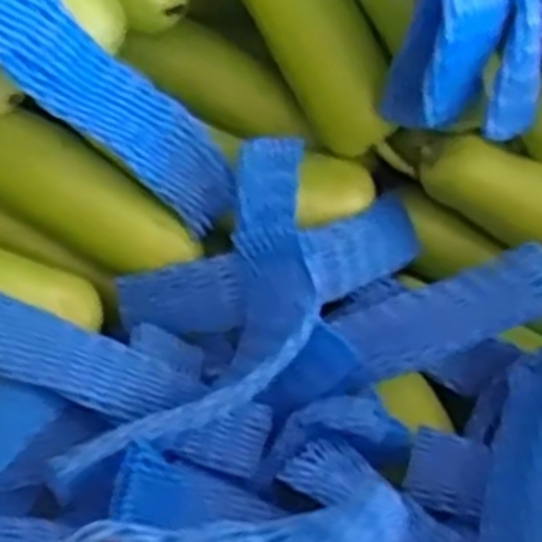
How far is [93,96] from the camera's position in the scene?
1.937ft

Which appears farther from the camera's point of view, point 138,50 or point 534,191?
point 138,50

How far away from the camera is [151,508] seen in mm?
534

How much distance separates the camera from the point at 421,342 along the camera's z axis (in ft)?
2.119

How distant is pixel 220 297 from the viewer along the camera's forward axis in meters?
0.626

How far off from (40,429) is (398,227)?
0.292 meters

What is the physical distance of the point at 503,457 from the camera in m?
0.611

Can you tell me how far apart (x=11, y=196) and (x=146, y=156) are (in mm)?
111

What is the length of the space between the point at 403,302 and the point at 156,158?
0.611 ft

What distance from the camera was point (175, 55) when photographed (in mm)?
739

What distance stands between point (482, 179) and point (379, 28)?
0.396 ft

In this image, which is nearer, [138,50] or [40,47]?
[40,47]

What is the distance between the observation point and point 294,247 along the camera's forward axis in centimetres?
60.1

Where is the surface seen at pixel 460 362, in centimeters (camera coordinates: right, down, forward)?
(12.8, 6.2, 68.0)

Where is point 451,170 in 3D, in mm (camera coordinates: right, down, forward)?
(119, -66, 667)

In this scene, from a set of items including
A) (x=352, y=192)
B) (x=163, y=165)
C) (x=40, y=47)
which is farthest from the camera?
(x=352, y=192)

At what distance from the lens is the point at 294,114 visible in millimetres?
717

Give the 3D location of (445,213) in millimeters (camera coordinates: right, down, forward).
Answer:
(122, -40, 710)

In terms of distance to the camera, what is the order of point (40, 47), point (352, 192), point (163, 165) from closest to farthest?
point (40, 47) < point (163, 165) < point (352, 192)

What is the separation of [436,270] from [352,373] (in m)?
0.130

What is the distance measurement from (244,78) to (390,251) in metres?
0.166

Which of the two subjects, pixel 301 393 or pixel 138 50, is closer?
pixel 301 393

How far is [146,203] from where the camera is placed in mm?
648
